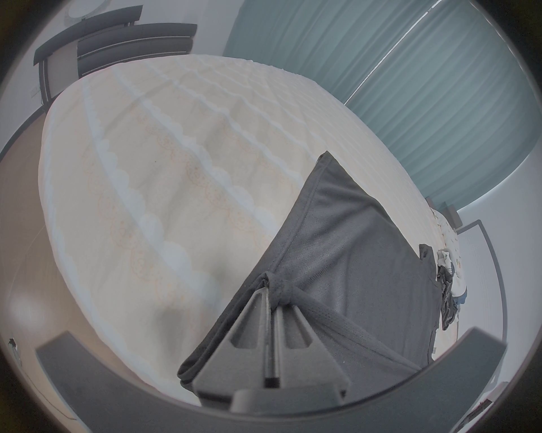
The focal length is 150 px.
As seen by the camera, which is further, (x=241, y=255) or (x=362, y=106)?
(x=362, y=106)

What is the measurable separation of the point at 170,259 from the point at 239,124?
0.186 metres

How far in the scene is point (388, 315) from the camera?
0.469 ft

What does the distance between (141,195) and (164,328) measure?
9.8 centimetres

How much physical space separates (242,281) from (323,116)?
487mm

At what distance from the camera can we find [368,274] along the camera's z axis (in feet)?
0.510

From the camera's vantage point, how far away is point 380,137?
108.8 cm

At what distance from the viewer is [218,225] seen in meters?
0.112

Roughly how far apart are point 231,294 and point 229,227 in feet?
0.168

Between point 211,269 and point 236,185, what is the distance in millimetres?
80

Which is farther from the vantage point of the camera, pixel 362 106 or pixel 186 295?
pixel 362 106

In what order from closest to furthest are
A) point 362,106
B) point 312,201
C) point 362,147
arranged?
1. point 312,201
2. point 362,147
3. point 362,106

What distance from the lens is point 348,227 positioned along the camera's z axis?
0.171m

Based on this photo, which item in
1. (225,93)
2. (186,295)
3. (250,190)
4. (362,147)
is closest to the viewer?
(186,295)

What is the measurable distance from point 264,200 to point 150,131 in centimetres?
14.8

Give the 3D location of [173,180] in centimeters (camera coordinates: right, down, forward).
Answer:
(-8.2, -3.1, 11.0)

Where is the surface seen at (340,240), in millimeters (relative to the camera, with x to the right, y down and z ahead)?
(78, 26, 154)

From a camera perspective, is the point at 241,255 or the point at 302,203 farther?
the point at 302,203

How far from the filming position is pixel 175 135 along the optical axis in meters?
0.128

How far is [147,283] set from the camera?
0.072 m

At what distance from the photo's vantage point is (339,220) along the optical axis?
6.67 inches

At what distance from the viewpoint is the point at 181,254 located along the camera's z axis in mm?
91

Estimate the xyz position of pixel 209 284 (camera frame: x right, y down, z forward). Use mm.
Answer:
(-42, 47, 91)
